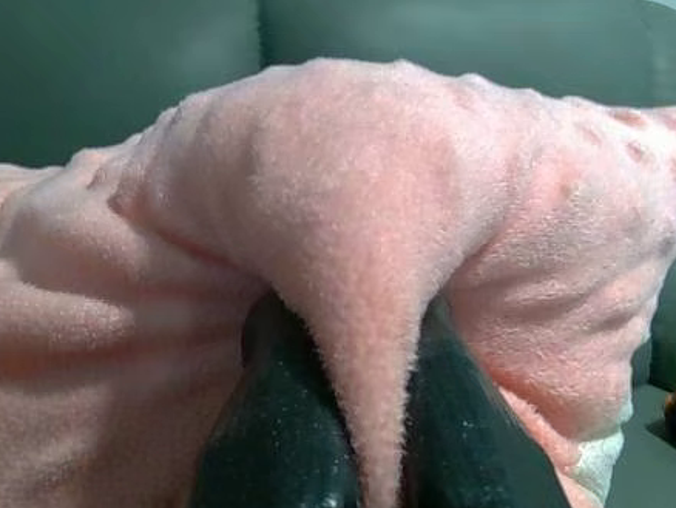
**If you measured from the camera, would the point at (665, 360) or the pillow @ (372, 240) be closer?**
the pillow @ (372, 240)

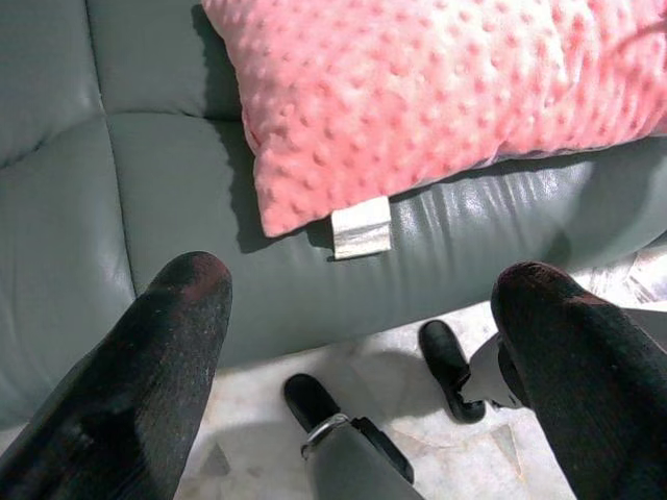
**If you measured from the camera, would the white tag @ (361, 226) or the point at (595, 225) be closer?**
the white tag @ (361, 226)

